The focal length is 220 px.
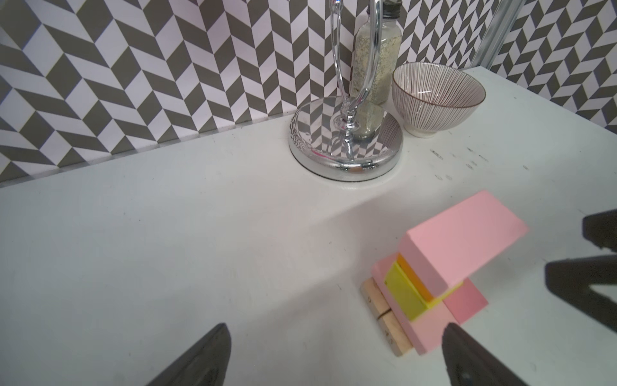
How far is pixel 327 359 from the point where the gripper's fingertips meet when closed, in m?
0.071

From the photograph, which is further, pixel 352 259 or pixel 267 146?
pixel 267 146

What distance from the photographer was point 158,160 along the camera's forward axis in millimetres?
250

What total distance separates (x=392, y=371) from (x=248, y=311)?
4.34 inches

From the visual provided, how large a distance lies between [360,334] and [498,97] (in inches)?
18.48

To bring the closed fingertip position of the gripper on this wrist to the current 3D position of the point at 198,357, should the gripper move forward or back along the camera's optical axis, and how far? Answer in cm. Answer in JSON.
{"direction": "back", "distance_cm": 2.1}

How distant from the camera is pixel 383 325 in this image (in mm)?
156

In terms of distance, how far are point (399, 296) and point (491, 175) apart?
230 millimetres

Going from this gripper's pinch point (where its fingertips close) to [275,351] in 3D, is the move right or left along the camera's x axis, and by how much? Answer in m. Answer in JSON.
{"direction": "left", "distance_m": 0.040}

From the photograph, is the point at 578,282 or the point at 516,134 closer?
the point at 578,282

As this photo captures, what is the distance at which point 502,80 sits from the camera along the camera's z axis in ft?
1.471

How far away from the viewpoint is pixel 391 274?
0.140 m

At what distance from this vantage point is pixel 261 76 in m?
0.311

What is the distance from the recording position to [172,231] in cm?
20.1

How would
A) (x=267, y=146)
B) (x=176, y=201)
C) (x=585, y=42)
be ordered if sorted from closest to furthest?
(x=176, y=201)
(x=267, y=146)
(x=585, y=42)

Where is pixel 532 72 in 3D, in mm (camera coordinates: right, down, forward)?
(422, -280, 460)

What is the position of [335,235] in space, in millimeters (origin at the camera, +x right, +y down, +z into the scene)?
(3, 22, 209)

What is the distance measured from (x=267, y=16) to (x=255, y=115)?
0.391 ft

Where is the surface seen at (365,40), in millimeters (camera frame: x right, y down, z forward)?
(44, -218, 293)

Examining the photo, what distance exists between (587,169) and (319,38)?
16.11 inches

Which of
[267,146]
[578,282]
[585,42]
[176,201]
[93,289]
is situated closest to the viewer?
[578,282]

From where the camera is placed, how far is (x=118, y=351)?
0.146m

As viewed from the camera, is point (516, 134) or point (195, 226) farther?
point (516, 134)

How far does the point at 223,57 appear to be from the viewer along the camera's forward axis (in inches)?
10.75

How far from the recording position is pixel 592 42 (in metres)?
0.379

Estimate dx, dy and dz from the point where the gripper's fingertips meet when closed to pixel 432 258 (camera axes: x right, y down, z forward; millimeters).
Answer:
(47, -31, 8)

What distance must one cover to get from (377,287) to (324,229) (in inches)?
2.86
